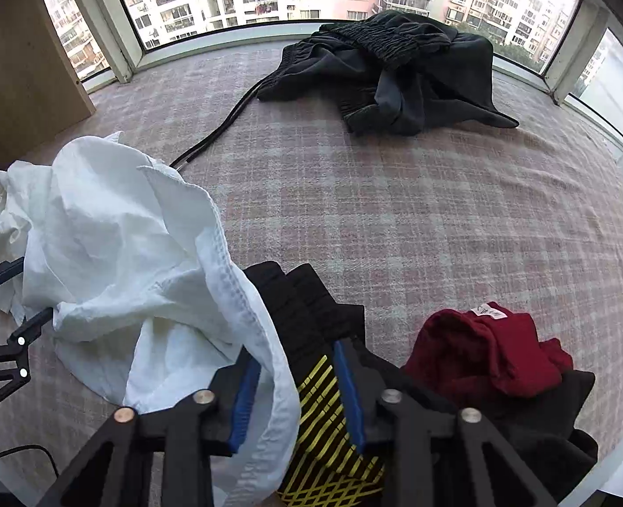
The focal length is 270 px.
1. How distant is the point at x=319, y=92 from the checked cloth seen at x=451, y=209? (in mm) A rough figure will do. Return JSON.
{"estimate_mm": 192}
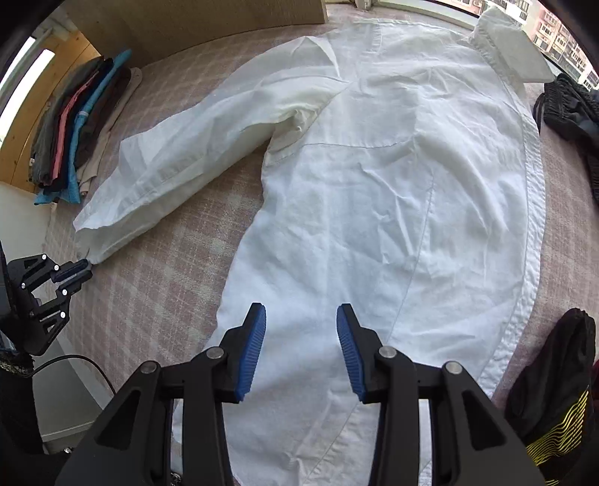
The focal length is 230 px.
2. How distant is the white shirt seen at x=393, y=180 from the pink plaid bedcover seen at x=157, y=299? (in mm) A rough figure will do. Return JSON.
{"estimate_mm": 211}
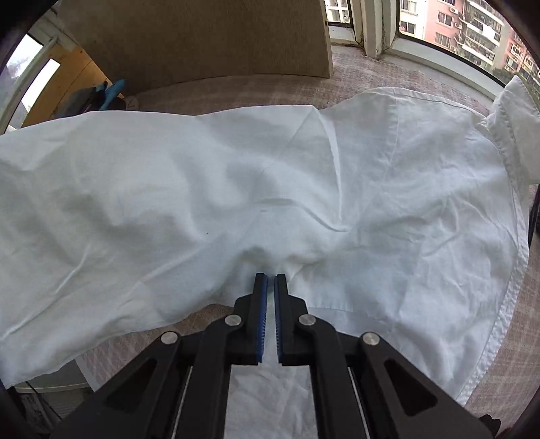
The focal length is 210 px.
3. How distant is the white shirt seen at x=236, y=189 from the point at x=209, y=173? (in mm) A rough figure will do. Return JSON.
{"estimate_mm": 23}
